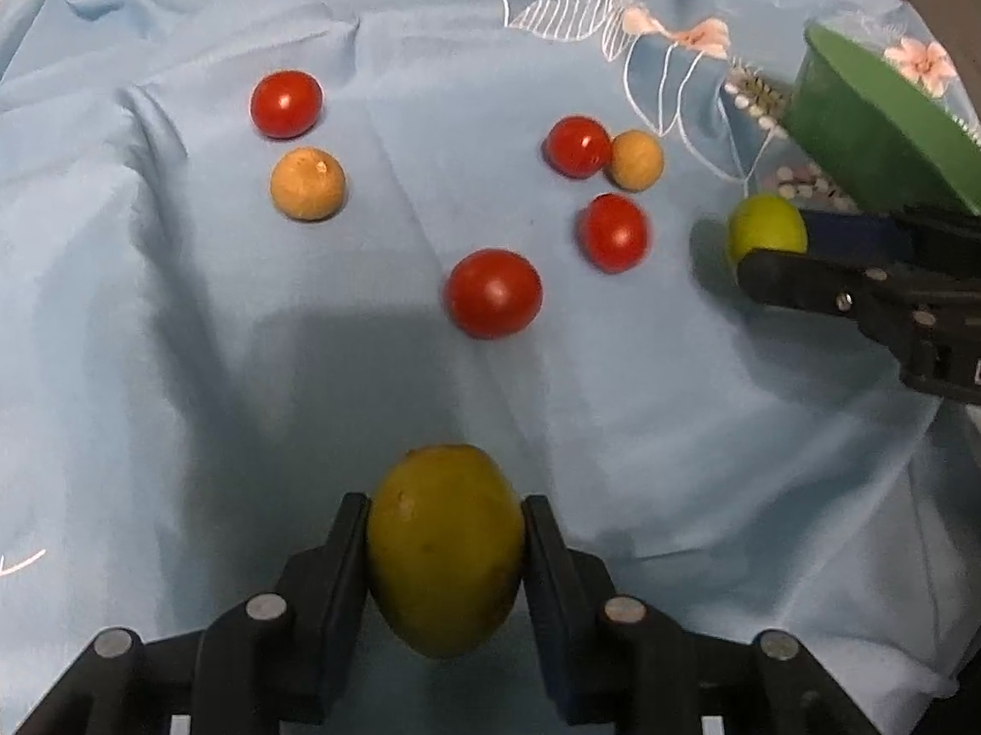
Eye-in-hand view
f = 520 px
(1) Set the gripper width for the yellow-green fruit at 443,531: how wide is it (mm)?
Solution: about 30 mm
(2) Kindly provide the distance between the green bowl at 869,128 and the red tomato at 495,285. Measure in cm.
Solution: about 19.2 cm
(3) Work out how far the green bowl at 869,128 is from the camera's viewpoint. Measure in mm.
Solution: about 155 mm
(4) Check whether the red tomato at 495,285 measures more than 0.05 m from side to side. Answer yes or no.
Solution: no
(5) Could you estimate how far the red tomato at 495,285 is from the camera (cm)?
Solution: about 14.9 cm
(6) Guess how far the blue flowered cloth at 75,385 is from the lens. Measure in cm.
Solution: about 13.1 cm
